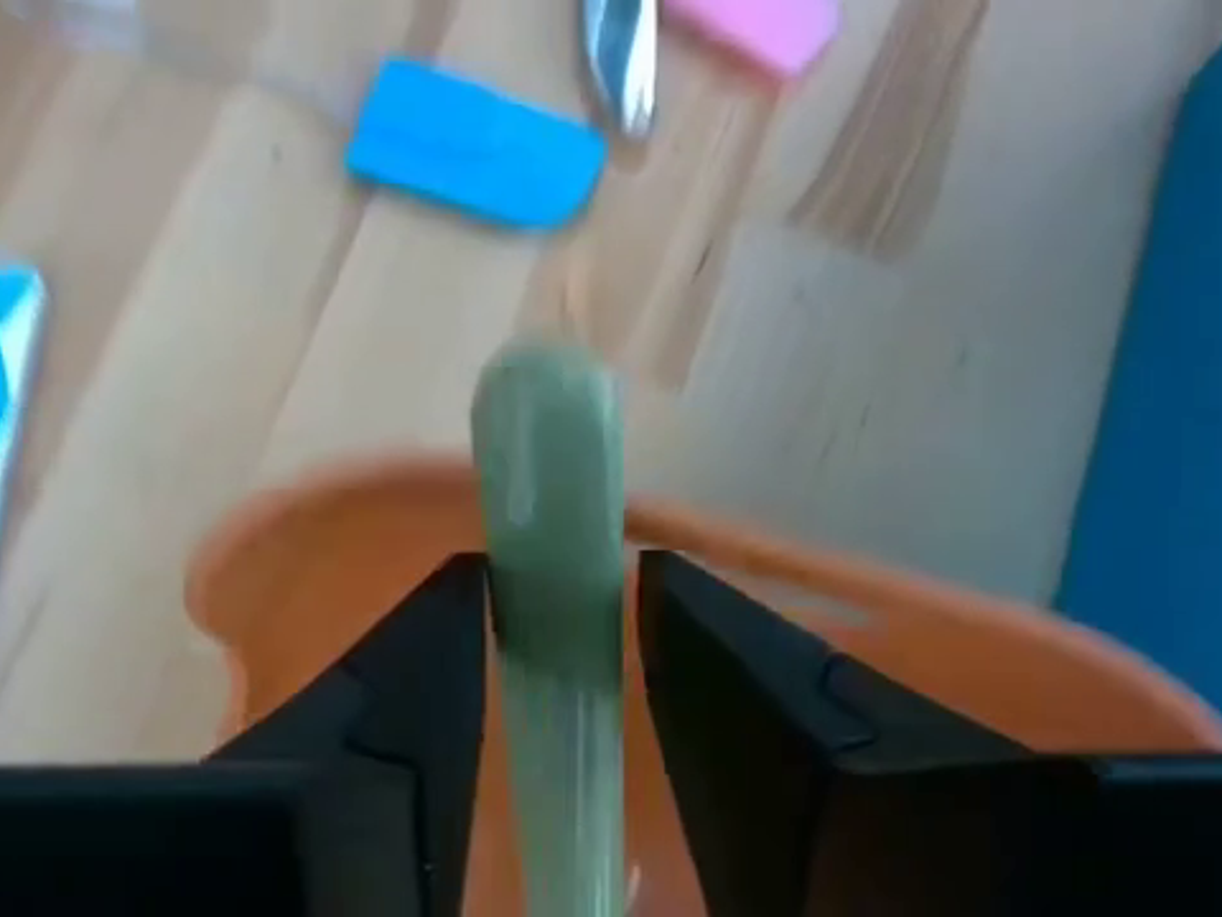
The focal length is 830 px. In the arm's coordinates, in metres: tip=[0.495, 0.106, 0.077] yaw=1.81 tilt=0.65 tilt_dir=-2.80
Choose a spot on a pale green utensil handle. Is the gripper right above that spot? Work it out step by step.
Pale green utensil handle: at (548, 548)
Where the gripper would land: (577, 590)
Error right in the picture: about -0.004 m
Error up in the picture: about 0.003 m
Picture right, in the arm's axes = (cos(yaw), sin(yaw)) = (cos(1.81), sin(1.81)) = (-0.237, 0.972)
Picture up, in the arm's axes = (-sin(yaw), cos(yaw)) = (-0.972, -0.237)
Move = error right * picture right + error up * picture up = -0.004 * (-0.237, 0.972) + 0.003 * (-0.972, -0.237) = (-0.002, -0.005) m
New position = tip + move = (0.495, 0.106) + (-0.002, -0.005) = (0.493, 0.101) m
Distance to move = sqrt((-0.002)^2 + (-0.005)^2) = 0.005 m
Lined up (within 0.02 m)? 0.005 < 0.02, so yes
